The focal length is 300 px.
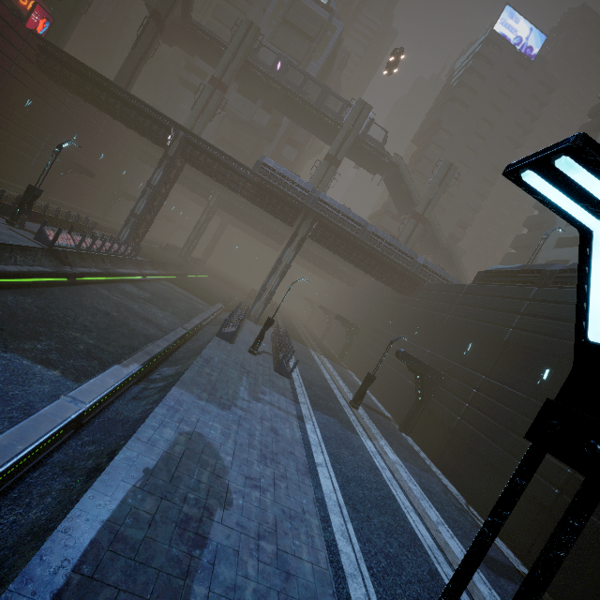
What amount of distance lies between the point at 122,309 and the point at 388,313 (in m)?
26.2

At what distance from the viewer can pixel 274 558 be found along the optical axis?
5.80 meters

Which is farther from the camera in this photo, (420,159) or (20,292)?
(420,159)

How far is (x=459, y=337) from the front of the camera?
21.3 meters

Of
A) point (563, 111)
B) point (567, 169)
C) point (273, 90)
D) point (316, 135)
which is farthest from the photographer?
point (563, 111)

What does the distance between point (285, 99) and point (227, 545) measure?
153 ft

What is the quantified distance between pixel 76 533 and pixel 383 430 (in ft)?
56.0

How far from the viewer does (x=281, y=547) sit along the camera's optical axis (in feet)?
20.2

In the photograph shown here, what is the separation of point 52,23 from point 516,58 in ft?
233

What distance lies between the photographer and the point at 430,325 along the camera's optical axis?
25234 mm

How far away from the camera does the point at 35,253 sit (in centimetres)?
1534

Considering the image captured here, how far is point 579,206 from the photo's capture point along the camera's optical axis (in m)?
1.32

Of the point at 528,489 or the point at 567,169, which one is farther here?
the point at 528,489

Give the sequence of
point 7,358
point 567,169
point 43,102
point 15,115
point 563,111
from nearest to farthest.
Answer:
point 567,169 → point 7,358 → point 15,115 → point 43,102 → point 563,111

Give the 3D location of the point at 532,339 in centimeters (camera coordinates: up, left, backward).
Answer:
(-211, -1232, -1586)

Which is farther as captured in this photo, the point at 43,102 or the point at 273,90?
the point at 273,90

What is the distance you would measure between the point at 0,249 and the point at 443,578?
20427mm

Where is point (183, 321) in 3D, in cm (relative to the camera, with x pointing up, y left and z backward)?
(-149, 825, -2120)

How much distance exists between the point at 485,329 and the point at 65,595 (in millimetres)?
21523

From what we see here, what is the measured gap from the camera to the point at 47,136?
2986 cm

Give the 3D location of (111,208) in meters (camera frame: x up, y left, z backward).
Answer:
(13.63, 28.18, -44.75)

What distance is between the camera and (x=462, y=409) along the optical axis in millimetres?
17609

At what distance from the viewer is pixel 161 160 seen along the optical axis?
26938mm
